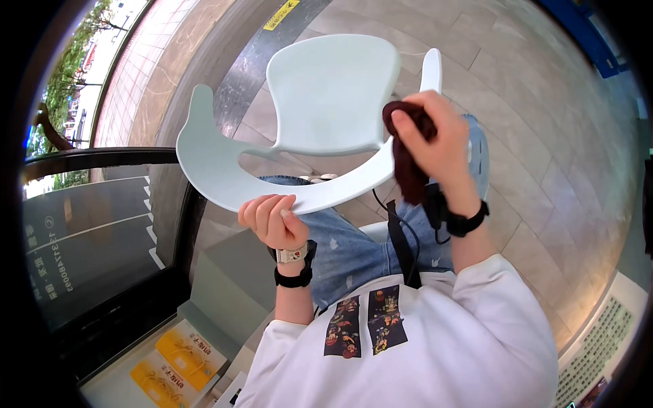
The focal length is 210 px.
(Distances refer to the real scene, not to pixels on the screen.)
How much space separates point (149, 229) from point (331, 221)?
2711mm

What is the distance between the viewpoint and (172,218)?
4.232ft

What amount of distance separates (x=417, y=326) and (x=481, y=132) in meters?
0.478

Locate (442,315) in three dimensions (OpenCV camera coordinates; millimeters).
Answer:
(127, 134, 218)

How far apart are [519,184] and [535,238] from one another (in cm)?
39.9

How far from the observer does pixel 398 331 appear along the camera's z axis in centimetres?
22.8

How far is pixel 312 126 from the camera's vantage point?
0.509 m

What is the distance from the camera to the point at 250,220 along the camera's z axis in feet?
0.753

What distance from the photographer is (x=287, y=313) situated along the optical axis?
32.9 cm

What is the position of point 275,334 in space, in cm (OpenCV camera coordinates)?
(-11.9, 22.7, 31.4)

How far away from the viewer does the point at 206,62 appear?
129.9 cm

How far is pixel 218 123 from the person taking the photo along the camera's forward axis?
1.032 meters

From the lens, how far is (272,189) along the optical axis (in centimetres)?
30.5

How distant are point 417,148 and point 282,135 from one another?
1.470ft

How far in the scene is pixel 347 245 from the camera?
0.456 m

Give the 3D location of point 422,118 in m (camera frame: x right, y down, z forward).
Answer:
(0.078, -0.088, 0.178)

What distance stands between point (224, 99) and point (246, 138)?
34.5 cm

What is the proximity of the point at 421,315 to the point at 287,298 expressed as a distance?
21.8 centimetres
